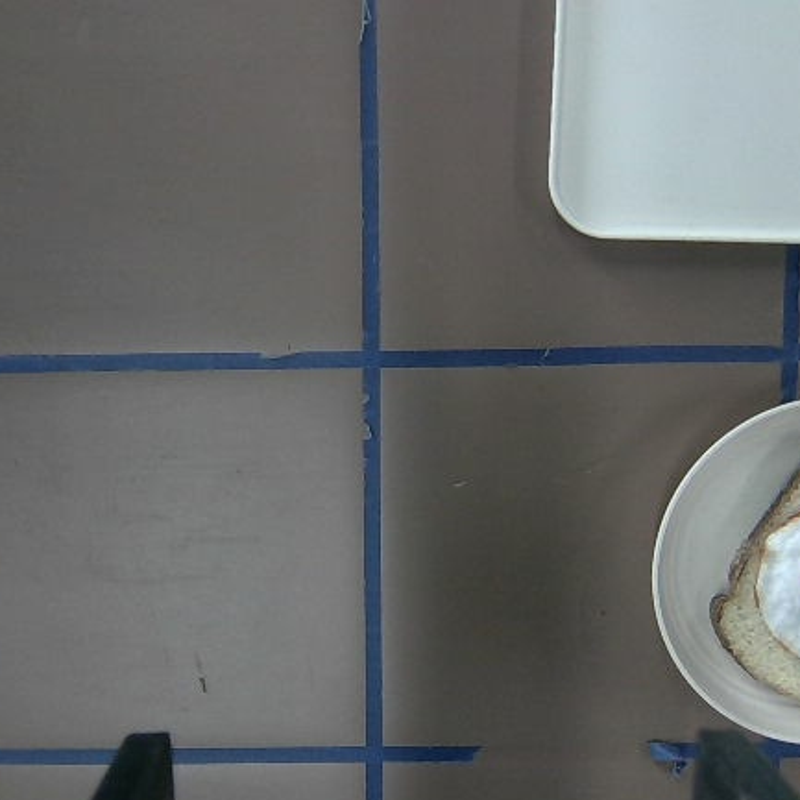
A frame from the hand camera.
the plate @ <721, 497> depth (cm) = 49
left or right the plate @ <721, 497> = right
